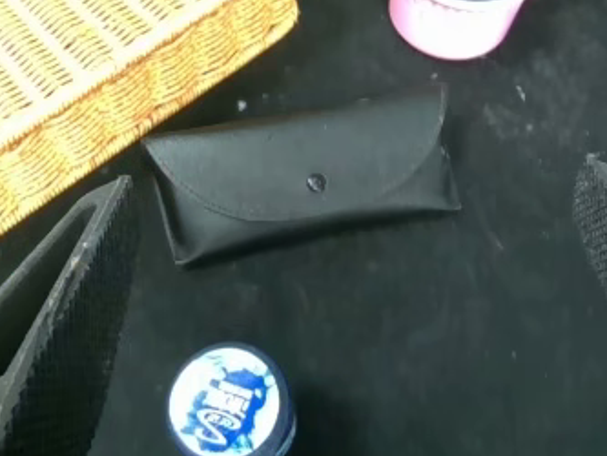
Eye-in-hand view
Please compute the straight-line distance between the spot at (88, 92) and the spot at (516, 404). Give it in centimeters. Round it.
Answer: roughly 27 centimeters
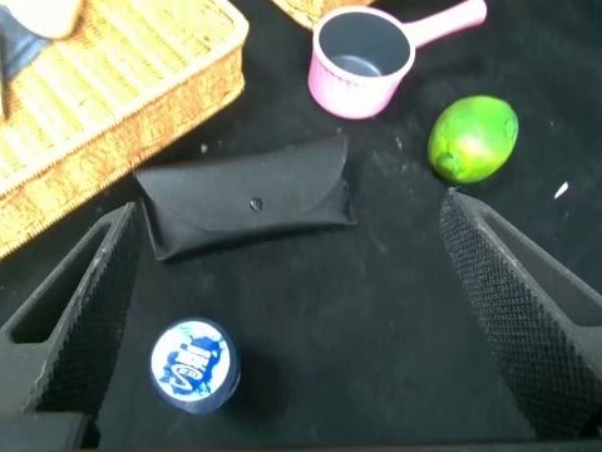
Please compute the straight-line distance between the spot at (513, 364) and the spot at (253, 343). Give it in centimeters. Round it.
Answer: roughly 22 centimeters
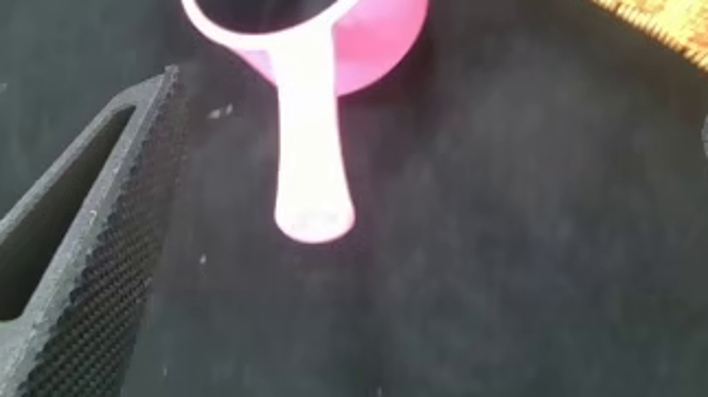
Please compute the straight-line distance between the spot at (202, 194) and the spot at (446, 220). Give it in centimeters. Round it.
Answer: roughly 10 centimeters
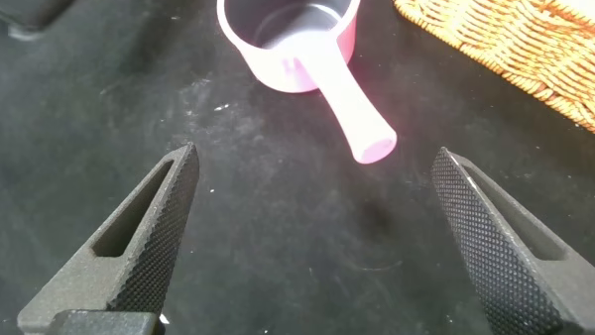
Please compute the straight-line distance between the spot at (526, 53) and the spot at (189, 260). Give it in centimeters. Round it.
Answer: roughly 24 centimeters
